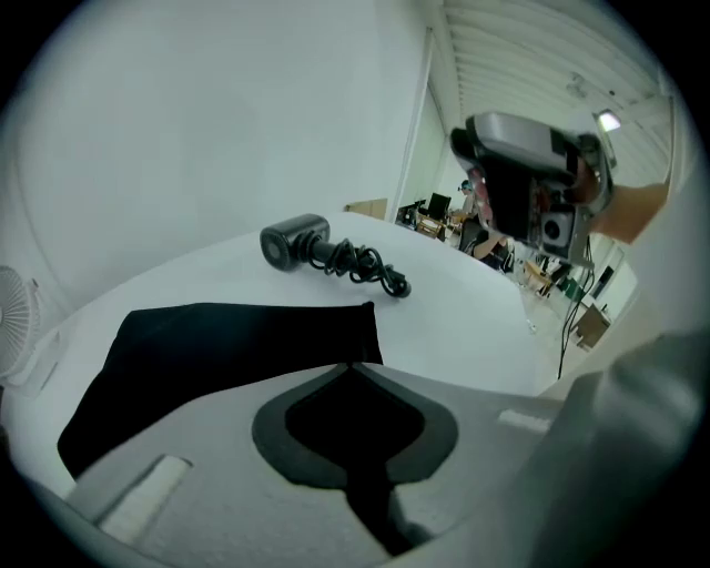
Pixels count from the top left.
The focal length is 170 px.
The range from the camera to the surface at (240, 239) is 0.338 metres.
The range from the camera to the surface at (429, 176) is 2.812 metres.
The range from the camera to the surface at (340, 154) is 0.631 metres.
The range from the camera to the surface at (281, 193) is 0.503 metres.
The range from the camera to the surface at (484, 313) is 0.239 metres.
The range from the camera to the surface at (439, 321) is 0.217 metres.
